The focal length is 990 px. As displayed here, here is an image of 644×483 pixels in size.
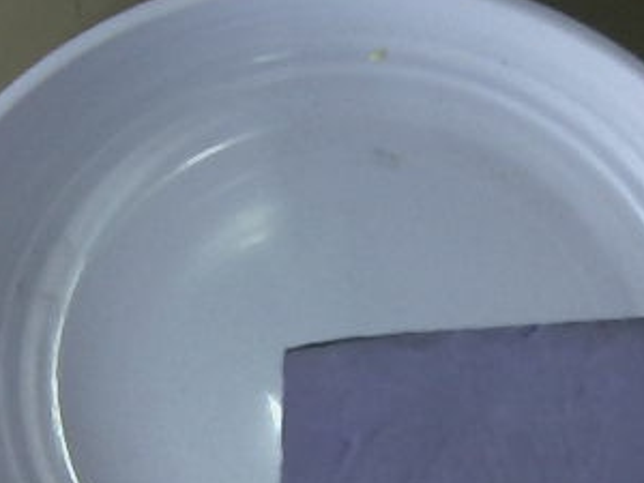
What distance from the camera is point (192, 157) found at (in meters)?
0.217

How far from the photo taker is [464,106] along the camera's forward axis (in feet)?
0.688

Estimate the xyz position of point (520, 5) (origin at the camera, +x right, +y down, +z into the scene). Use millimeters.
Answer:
(37, -45, 186)

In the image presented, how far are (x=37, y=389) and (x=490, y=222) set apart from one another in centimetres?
10.8

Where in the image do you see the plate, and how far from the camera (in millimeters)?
(168, 415), 235 millimeters

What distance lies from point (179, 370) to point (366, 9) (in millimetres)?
93

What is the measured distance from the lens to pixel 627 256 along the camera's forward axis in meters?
0.218

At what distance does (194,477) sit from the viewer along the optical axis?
0.240 metres

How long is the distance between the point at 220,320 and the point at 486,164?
6.9cm

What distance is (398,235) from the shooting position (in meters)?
0.221

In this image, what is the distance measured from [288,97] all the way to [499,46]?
0.045 meters

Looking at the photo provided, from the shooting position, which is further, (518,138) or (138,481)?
(138,481)

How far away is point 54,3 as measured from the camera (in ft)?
0.702

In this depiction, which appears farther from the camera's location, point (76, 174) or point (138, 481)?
point (138, 481)

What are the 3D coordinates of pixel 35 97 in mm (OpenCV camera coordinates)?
(-53, -27, 195)

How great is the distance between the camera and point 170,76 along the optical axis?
0.663ft

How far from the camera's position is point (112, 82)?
7.86 inches
